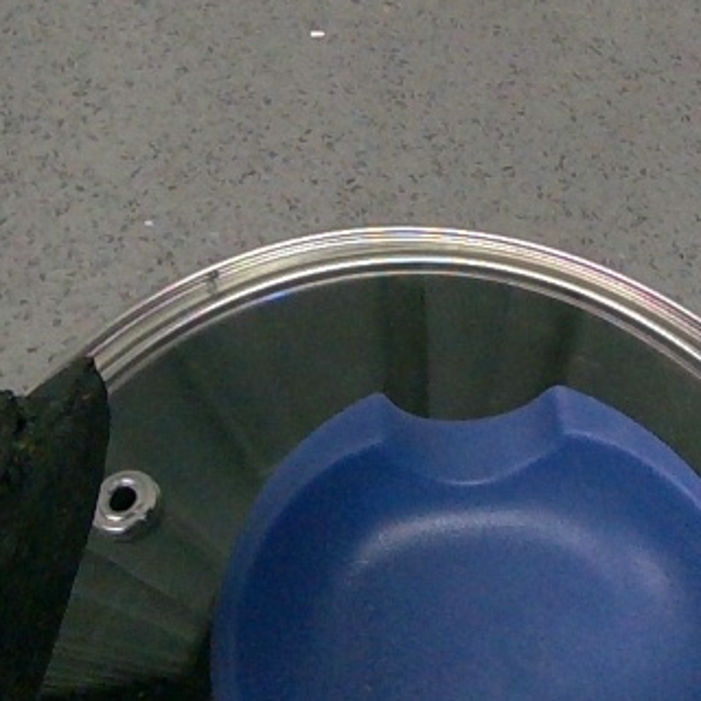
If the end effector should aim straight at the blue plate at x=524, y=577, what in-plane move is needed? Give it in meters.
right: 0.005 metres / down: 0.013 metres
